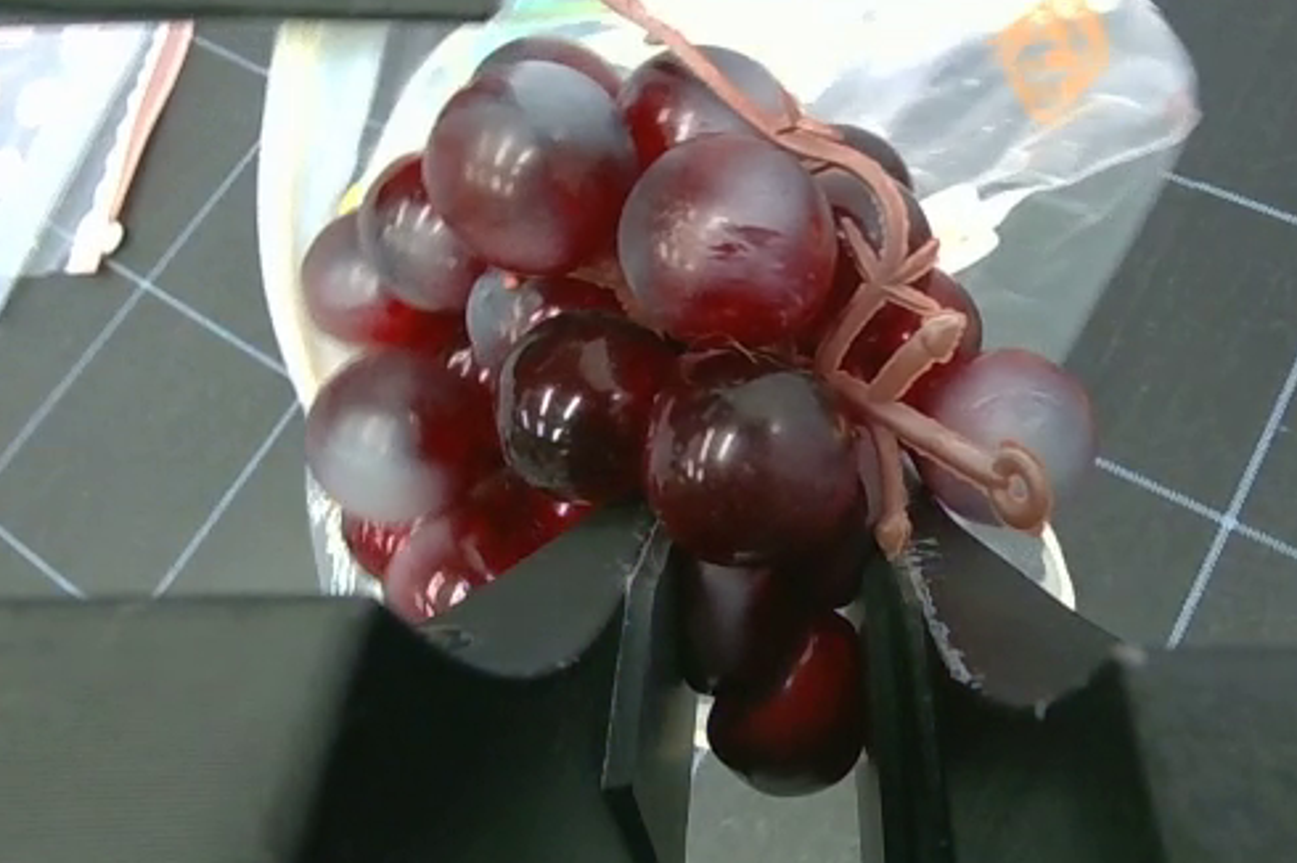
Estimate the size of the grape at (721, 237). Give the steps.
True span ~ 2.1 cm
Opposite edges: (618, 232), (834, 243)
Apparent span = sqrt((834 - 618)**2 + (243 - 232)**2) = 216 px
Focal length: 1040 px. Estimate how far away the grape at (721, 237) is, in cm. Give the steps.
Distance = focal length * true span / apparent span = 1040 * 2.1 / 216 = 10.1 cm
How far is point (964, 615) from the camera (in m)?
0.083
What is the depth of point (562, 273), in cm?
11.3
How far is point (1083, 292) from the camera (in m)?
0.354
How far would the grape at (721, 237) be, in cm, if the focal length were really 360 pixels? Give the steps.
Distance = focal length * true span / apparent span = 360 * 2.1 / 216 = 3.5 cm
